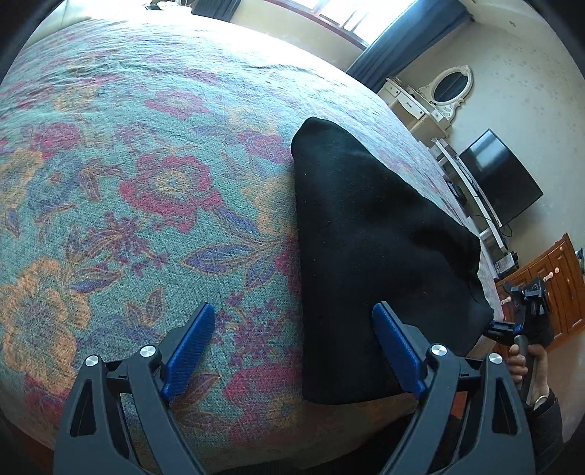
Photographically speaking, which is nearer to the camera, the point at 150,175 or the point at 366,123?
the point at 150,175

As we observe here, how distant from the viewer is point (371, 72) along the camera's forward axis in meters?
2.22

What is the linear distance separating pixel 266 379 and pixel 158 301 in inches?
2.86

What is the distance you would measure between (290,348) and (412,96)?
3231mm

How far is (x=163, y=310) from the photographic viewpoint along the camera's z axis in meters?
0.10

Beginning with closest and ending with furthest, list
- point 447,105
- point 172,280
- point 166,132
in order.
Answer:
point 172,280, point 166,132, point 447,105

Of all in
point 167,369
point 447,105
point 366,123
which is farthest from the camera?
point 447,105

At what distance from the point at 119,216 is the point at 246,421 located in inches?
5.53

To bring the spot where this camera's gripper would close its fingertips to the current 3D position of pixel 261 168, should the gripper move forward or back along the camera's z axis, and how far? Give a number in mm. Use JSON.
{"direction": "forward", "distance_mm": 66}

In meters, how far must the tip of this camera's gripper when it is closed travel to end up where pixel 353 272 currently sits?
0.04

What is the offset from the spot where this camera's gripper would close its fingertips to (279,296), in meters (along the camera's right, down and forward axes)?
(-0.009, 0.000, 0.010)

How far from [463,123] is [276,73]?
8.147ft

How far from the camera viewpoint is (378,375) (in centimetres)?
10.2

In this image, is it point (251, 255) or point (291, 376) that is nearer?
point (291, 376)

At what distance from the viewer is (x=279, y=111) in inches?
11.38

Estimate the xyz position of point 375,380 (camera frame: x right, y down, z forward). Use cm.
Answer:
(4.6, 7.6, 10.0)

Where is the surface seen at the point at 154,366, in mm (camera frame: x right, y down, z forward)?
(-51, 45, 61)

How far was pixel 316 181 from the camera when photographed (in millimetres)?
171

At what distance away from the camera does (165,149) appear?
0.491 feet

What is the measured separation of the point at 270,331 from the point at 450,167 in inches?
88.33

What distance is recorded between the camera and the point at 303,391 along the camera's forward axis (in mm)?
110

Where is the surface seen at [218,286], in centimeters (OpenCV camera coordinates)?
(-4.3, 2.6, 12.3)

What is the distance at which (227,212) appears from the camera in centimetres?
15.3

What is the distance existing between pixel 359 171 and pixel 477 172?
2071mm

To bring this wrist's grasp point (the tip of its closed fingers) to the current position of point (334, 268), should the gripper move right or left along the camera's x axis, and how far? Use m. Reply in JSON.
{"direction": "right", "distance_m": 0.025}

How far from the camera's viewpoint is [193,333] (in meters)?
0.09
